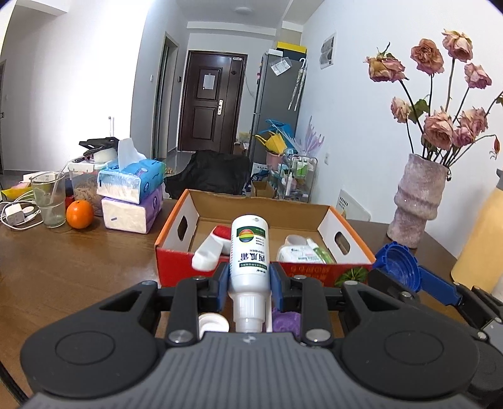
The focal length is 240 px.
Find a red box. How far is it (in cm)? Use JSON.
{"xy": [198, 212], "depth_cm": 50.8}
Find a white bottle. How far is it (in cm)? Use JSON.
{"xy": [248, 283], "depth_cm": 13.1}
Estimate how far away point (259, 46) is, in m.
3.733
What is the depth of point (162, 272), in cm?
29.9
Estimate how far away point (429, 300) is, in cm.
33.6
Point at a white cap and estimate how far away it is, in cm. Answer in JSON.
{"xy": [248, 304], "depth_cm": 12.7}
